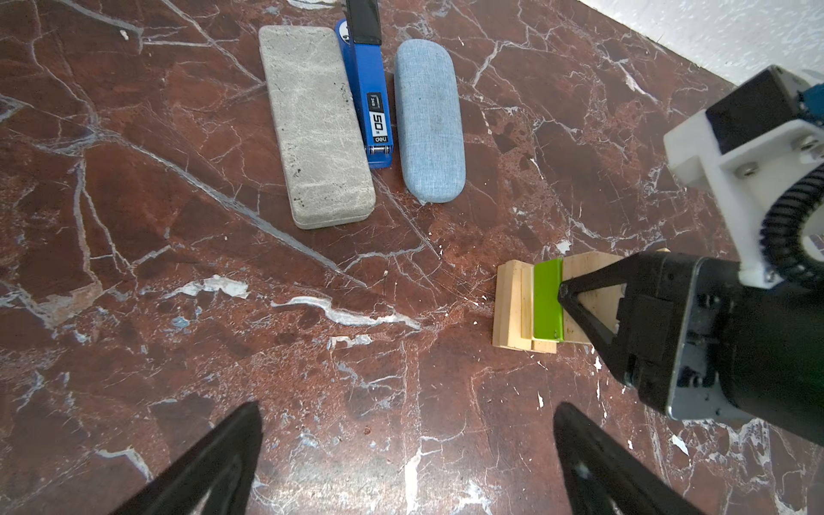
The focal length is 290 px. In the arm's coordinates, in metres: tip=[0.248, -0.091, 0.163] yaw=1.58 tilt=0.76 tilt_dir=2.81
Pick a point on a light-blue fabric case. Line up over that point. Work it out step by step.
Light-blue fabric case: at (430, 131)
Going straight down, the gripper lands at: (350, 370)
Error right in the image ~ 0.059 m
Error up in the image ~ 0.193 m
Image right, in the arm's axes = (cos(yaw), sin(yaw)) = (cos(1.58), sin(1.58)) = (-0.009, 1.000)
Image up, in the arm's axes = (-sin(yaw), cos(yaw)) = (-1.000, -0.009)
Move = error right * image right + error up * image up = 0.059 * (-0.009, 1.000) + 0.193 * (-1.000, -0.009) = (-0.194, 0.057) m
New position = tip + move = (0.248, -0.091) + (-0.194, 0.057) = (0.054, -0.034) m
Distance to move = sqrt((-0.194)**2 + 0.057**2) = 0.202 m
Lined up already (within 0.02 m)? 0.202 >= 0.02, so no
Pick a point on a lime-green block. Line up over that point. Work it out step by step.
Lime-green block: at (547, 312)
Going straight down, the gripper lands at: (350, 370)
Error right in the image ~ 0.148 m
Error up in the image ~ 0.042 m
Image right, in the arm's axes = (cos(yaw), sin(yaw)) = (cos(1.58), sin(1.58)) = (-0.009, 1.000)
Image up, in the arm's axes = (-sin(yaw), cos(yaw)) = (-1.000, -0.009)
Move = error right * image right + error up * image up = 0.148 * (-0.009, 1.000) + 0.042 * (-1.000, -0.009) = (-0.043, 0.148) m
New position = tip + move = (0.248, -0.091) + (-0.043, 0.148) = (0.205, 0.057) m
Distance to move = sqrt((-0.043)**2 + 0.148**2) = 0.154 m
Lined up already (within 0.02 m)? 0.154 >= 0.02, so no
